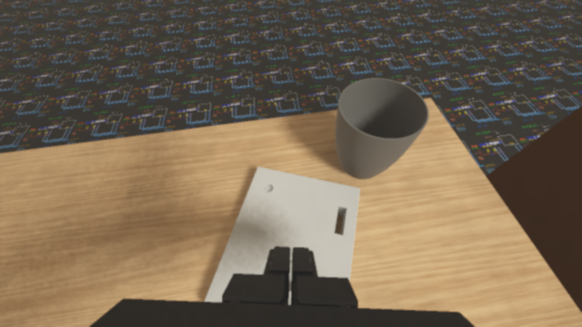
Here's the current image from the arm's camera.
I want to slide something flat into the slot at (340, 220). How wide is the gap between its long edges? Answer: 7 millimetres
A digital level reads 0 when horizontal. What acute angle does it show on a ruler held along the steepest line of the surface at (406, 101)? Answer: 88 degrees
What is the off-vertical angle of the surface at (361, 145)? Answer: 2 degrees
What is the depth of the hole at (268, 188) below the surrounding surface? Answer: 4 millimetres
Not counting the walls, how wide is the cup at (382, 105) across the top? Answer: 66 millimetres
